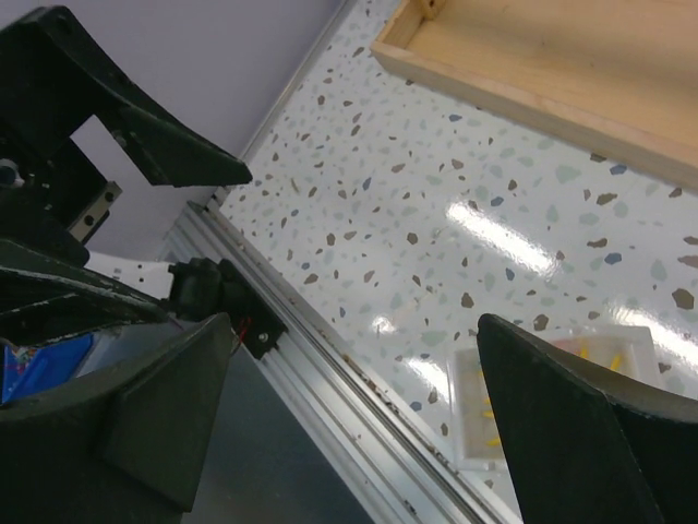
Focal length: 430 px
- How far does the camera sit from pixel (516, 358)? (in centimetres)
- 11.1cm.
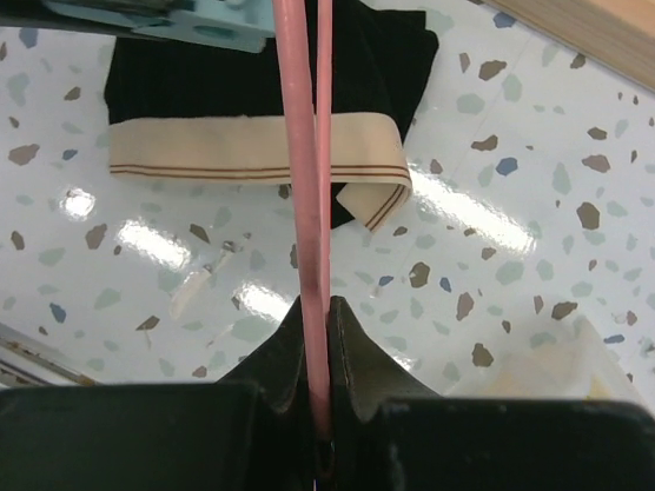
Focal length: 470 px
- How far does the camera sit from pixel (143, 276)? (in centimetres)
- 33.0cm.
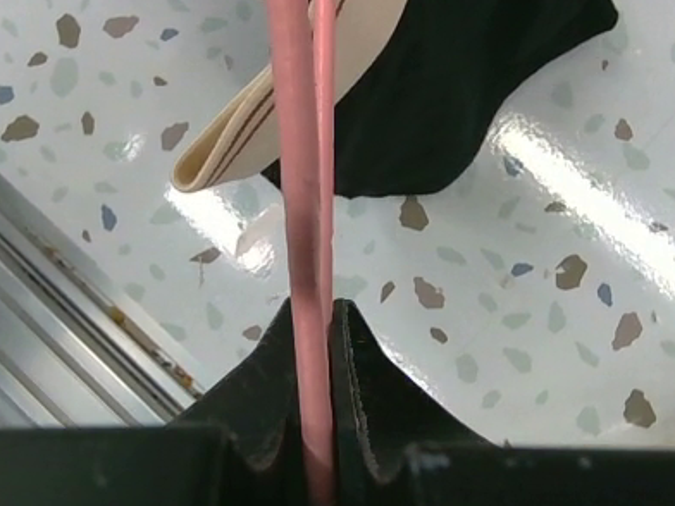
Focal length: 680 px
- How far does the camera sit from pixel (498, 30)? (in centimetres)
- 30.3cm.
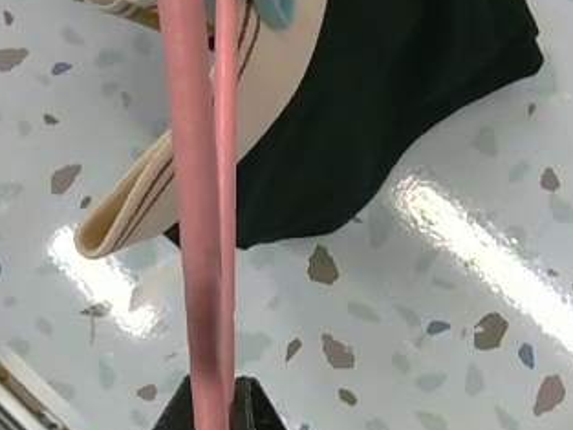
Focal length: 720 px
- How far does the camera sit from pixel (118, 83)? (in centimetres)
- 38.7cm.
